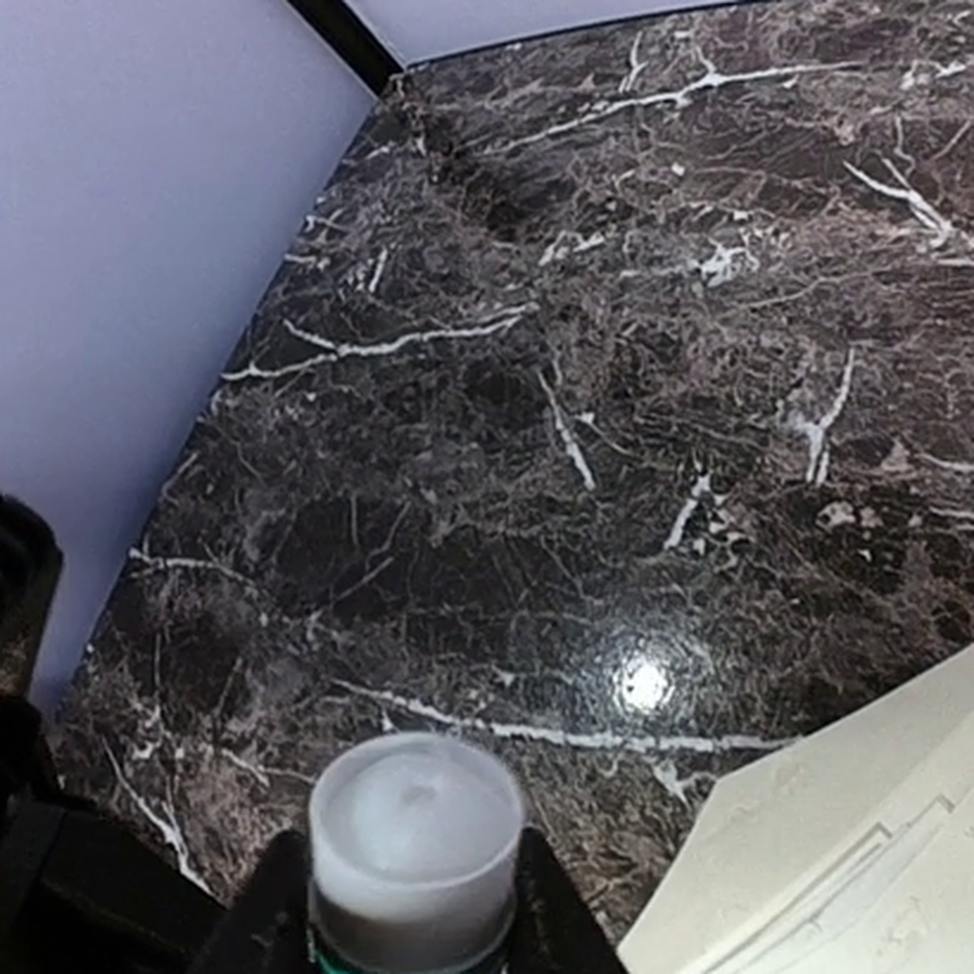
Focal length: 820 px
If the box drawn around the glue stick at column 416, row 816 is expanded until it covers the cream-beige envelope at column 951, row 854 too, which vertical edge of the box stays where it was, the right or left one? left
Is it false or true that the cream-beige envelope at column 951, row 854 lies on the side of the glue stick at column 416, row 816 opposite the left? true
